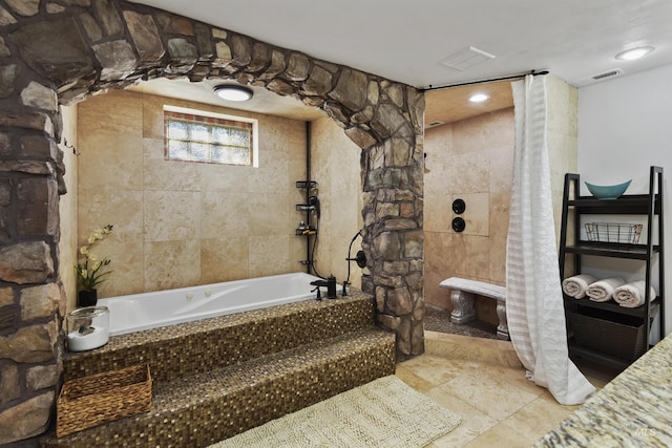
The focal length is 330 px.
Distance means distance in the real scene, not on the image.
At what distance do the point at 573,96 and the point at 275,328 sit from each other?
3092 mm

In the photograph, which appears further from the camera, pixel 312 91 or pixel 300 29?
pixel 312 91

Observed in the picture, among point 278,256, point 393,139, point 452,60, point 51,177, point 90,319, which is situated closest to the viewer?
point 51,177

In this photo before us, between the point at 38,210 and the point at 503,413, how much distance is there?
9.18 ft

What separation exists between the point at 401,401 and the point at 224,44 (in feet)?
8.26

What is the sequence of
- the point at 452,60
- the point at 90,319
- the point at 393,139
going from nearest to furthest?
1. the point at 90,319
2. the point at 452,60
3. the point at 393,139

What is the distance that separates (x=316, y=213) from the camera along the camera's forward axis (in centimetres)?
418

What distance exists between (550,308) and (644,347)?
2.16ft

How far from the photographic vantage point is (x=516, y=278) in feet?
8.46

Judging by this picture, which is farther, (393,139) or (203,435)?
(393,139)

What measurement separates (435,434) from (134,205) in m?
3.19

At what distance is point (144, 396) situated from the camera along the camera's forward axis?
1647 millimetres

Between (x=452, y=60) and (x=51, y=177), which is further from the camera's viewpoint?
(x=452, y=60)

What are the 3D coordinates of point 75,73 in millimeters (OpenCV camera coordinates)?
(-1240, -714, 1570)

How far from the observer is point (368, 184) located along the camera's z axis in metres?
2.96

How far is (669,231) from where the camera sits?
2.40 meters

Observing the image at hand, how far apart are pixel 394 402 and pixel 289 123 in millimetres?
3267

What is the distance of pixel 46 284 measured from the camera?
5.01 feet

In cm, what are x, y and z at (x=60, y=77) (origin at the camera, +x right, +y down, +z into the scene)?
(-129, -69, 154)

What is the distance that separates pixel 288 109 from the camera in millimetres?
3781

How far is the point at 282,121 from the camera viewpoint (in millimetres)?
4082

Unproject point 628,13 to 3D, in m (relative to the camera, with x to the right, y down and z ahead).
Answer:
(1.54, -1.11, 1.74)

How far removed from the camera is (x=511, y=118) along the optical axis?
3.40 m
